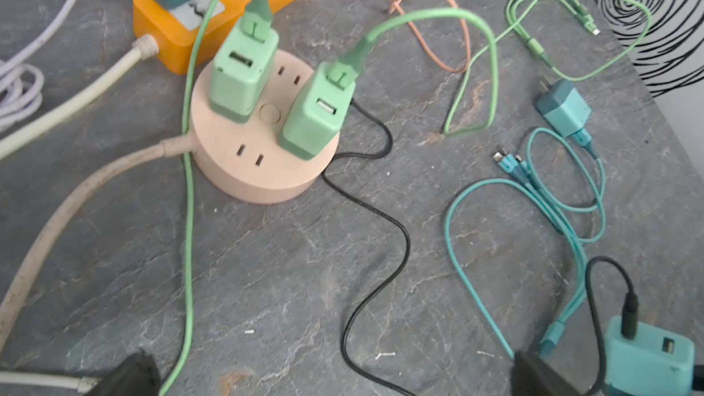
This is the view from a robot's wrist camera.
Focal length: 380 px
Prompt: To retreat from the teal charger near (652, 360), should a gripper at the image's centre head left or right in the picture?
Response: Left

Prompt: Rotating the image by a half turn, which half holds the teal charger, left or right?
Response: Left

